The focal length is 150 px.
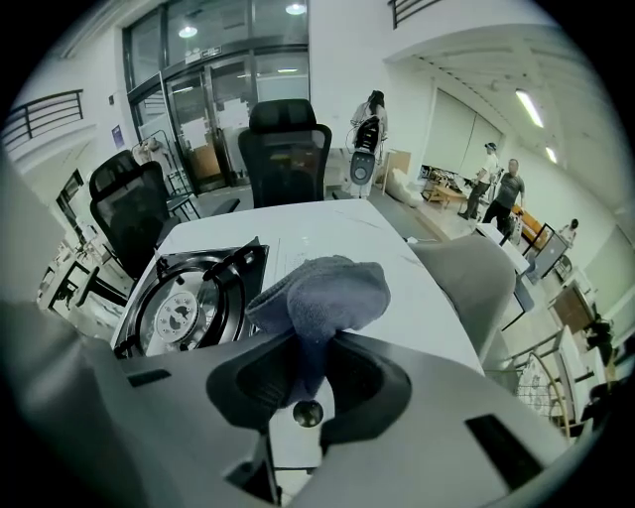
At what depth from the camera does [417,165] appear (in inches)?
99.23

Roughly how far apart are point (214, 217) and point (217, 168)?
297.0 centimetres

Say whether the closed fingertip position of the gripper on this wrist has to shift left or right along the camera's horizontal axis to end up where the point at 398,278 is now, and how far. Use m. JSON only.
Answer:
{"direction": "right", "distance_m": 0.168}

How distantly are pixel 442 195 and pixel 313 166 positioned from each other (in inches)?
137.08

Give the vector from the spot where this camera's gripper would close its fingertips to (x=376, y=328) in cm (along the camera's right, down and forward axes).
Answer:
(10.0, 5.3, 9.7)

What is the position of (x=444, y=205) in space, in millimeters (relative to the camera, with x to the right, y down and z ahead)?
(2909, -1174, 2657)

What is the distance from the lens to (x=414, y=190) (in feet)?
7.68

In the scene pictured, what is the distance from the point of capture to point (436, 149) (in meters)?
2.29

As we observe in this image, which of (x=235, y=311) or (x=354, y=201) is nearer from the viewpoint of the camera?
(x=235, y=311)

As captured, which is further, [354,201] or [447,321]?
[354,201]

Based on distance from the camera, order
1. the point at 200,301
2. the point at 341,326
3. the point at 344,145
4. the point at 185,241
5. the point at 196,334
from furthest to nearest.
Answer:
the point at 344,145 → the point at 185,241 → the point at 200,301 → the point at 196,334 → the point at 341,326

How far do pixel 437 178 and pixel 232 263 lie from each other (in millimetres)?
4269

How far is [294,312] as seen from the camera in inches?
3.74

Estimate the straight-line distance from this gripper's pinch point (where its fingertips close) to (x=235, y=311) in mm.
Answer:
82

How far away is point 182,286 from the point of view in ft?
0.52

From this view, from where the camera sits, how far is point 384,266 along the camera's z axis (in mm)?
286

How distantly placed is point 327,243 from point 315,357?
264 mm

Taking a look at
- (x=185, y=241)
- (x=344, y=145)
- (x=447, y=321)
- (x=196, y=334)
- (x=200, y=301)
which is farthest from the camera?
(x=344, y=145)

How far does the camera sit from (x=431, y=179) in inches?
109.62

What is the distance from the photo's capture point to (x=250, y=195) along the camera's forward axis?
2.39 meters

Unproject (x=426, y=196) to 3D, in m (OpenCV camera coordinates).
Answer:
(2.590, -1.419, 2.873)

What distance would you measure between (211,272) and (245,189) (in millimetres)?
3053

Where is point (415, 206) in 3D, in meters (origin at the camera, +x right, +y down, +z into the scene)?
(1.867, -0.950, 2.402)

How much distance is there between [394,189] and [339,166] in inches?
41.04

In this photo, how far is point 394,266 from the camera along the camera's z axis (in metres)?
0.28

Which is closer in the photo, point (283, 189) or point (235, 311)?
point (235, 311)

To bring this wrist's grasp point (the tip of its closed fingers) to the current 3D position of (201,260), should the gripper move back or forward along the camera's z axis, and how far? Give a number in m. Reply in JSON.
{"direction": "forward", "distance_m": 0.075}
